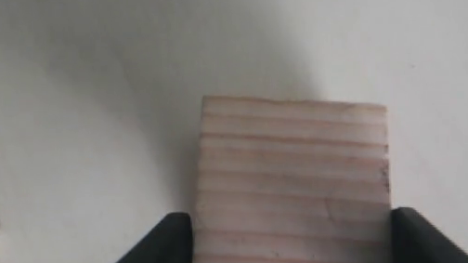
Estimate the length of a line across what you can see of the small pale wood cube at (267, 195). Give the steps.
Actual size ≈ 4.8 cm
Opposite edges: (197, 195), (389, 197)
Apparent size = √((389 - 197)² + (197 - 195)²) = 192 px
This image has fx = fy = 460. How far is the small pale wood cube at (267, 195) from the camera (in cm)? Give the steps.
Distance = focal length · actual size / apparent size = 460 · 4.8 / 192 = 11.5 cm
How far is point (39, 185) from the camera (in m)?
0.15
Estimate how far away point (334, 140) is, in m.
0.12
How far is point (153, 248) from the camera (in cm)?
9.4
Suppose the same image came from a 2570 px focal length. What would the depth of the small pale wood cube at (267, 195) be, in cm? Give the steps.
Distance = focal length · actual size / apparent size = 2570 · 4.8 / 192 = 64.2 cm
